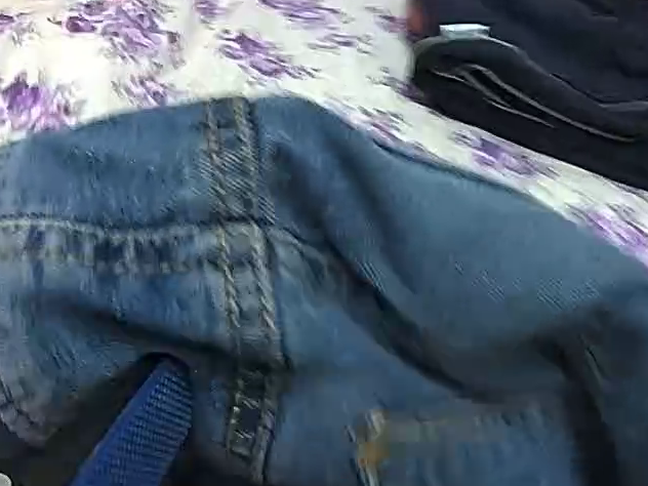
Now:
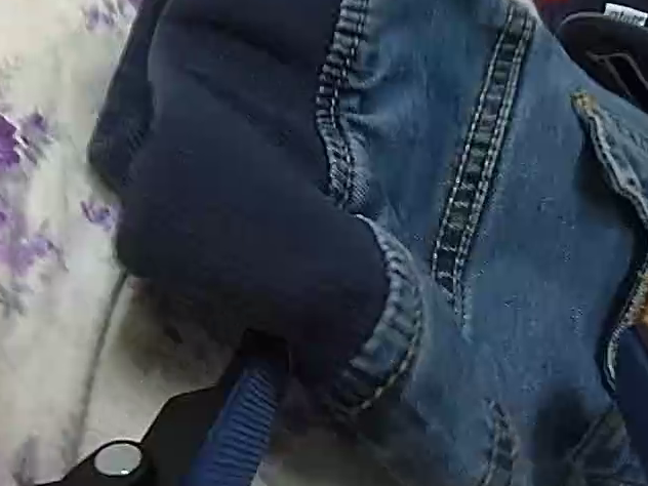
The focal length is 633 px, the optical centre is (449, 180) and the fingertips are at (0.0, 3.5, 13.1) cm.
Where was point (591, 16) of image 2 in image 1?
[431, 40]
